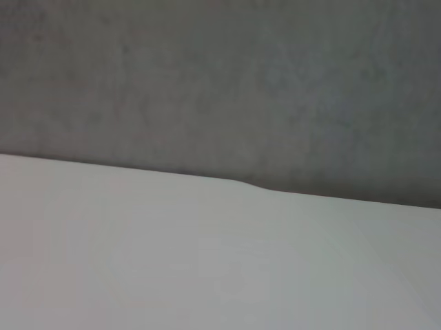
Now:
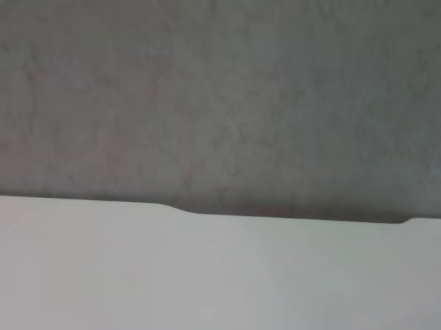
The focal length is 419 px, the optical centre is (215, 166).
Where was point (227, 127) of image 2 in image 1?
[304, 106]
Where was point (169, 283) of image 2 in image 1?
[258, 240]
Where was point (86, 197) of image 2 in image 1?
[166, 171]
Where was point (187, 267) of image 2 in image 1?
[272, 230]
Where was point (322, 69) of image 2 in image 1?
[404, 49]
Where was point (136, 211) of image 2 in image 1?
[214, 184]
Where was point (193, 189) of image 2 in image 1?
[267, 168]
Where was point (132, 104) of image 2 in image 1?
[216, 80]
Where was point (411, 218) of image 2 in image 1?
out of view
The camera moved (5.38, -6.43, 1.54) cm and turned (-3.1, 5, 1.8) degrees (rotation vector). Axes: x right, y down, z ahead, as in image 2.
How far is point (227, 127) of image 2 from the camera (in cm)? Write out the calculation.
Same point in image 1: (304, 106)
Lens distortion: small
Corrected for the turn = (304, 106) rotated by (3.1, -5, -1.8) degrees = (265, 81)
Parallax in y = 81 − 127 = -46 px
Pixels from centre = 81 − 166 = -85 px
Depth = (focal length × move down − pixels from centre × move ahead) ÷ parallax = (419 × (-6.43) − (-85) × 1.54) ÷ (-46) = (-2694.17 − (-130.9)) ÷ (-46) = -2563.27 ÷ (-46) = 55.7 cm
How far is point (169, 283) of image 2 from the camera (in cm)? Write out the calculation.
Same point in image 1: (258, 240)
Lens distortion: small
Corrected for the turn = (258, 240) rotated by (3.1, -5, -1.8) degrees = (223, 216)
Parallax in y = 216 − 283 = -67 px
Pixels from centre = 216 − 166 = 50 px
Depth = (focal length × move down − pixels from centre × move ahead) ÷ parallax = (419 × (-6.43) − 50 × 1.54) ÷ (-67) = (-2694.17 − 77) ÷ (-67) = -2771.17 ÷ (-67) = 41.4 cm
